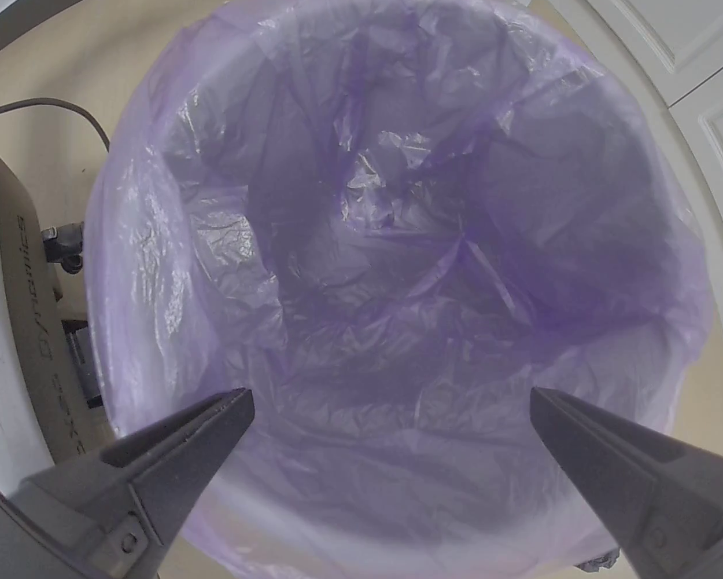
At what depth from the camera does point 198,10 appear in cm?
34.9

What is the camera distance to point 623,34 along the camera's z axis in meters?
0.349

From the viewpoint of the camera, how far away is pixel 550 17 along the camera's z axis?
45.2 cm

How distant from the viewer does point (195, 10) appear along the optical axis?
34.9 centimetres

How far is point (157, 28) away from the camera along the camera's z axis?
33.7 cm
